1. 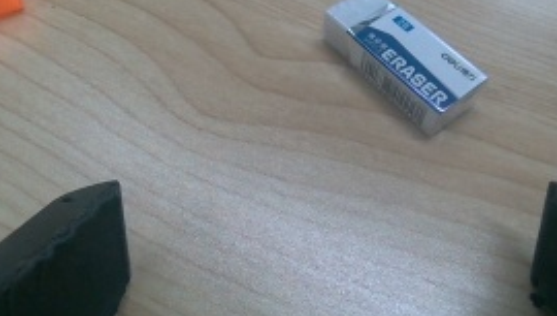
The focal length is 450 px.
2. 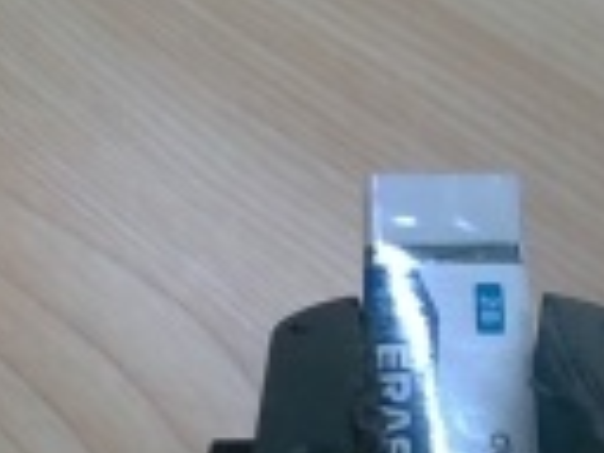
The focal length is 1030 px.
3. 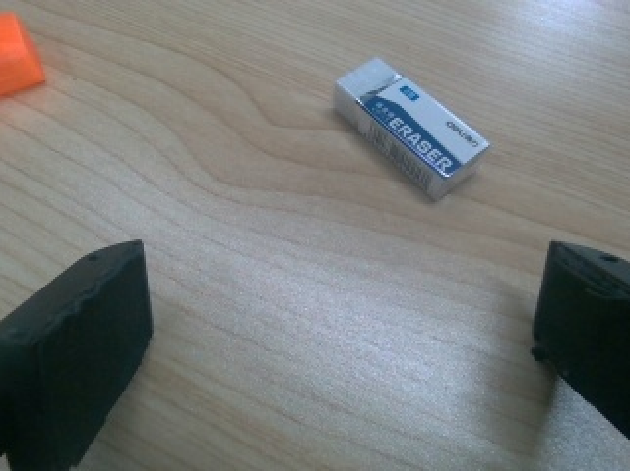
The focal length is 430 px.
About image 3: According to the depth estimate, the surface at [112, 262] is 0.07 meters from the camera.
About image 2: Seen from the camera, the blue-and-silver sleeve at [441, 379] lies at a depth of 0.09 meters.
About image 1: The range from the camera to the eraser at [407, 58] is 0.11 meters.
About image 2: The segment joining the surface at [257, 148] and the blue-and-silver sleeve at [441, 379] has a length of 0.10 meters.
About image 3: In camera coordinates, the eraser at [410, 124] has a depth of 0.11 meters.
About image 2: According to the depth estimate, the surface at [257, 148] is 0.18 meters from the camera.
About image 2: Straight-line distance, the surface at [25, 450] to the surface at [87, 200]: 0.05 meters.
